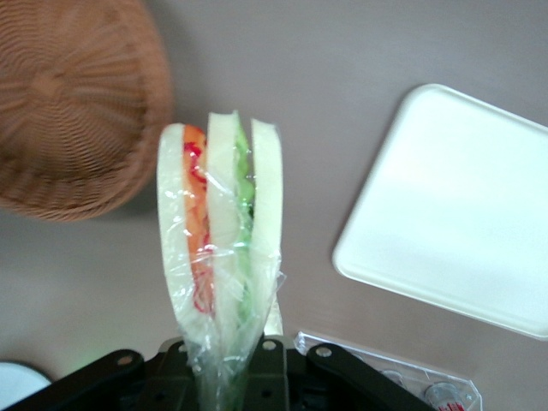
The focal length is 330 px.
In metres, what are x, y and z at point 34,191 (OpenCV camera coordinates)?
(-0.291, -0.022, 0.397)

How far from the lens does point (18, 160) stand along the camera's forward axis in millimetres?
403

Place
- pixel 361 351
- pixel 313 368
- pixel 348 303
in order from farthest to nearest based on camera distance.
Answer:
1. pixel 361 351
2. pixel 348 303
3. pixel 313 368

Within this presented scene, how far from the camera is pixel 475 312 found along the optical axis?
0.491 m

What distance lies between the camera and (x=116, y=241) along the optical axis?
0.458 m

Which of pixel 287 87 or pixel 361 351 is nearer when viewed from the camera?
pixel 287 87

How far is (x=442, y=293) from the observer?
1.570ft

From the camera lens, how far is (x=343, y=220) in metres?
0.441

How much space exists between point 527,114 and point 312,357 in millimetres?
429

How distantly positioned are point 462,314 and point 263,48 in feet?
1.521

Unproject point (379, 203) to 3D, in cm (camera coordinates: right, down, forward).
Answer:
(13.3, -0.8, 42.9)

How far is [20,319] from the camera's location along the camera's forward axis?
20.05 inches

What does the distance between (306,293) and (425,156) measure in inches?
9.70

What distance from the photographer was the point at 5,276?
18.97 inches

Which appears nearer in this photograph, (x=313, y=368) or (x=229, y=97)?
(x=313, y=368)

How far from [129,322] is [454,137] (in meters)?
0.523

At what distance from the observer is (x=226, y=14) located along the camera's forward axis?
1.167 ft

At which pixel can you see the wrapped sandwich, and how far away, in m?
[221, 249], 0.111 m
